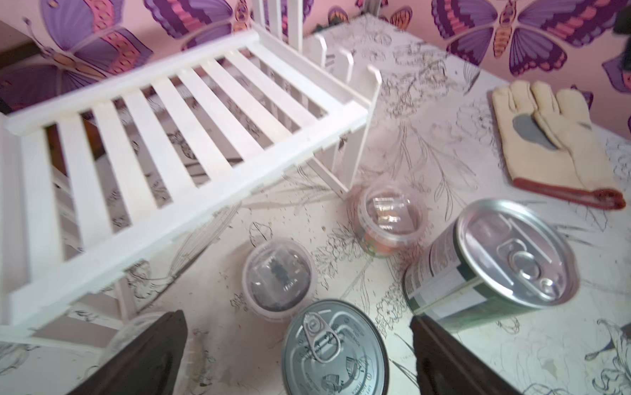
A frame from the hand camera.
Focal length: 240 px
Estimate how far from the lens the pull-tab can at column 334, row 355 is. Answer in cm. Looks like 16.9 cm.
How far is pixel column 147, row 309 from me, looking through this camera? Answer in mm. Estimated at 250 mm.
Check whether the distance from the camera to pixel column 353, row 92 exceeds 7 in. Yep.
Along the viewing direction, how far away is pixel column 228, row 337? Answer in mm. The depth is 242 mm.
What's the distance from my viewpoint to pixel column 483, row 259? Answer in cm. 17.4 cm or so.
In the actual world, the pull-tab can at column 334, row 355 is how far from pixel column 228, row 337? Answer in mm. Around 129 mm.
